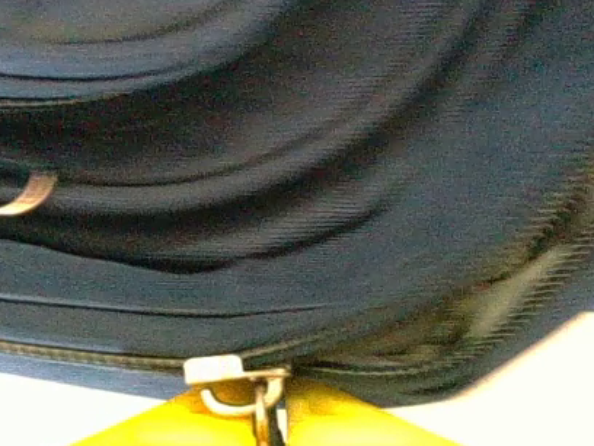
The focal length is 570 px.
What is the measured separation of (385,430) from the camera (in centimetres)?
7.5

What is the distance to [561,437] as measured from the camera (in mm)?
151

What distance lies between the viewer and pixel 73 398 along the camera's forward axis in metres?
0.14

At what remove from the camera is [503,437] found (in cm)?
15.0

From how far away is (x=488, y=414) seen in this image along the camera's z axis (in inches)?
5.90

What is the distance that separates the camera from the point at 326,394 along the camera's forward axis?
8.6 cm

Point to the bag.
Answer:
(268, 118)
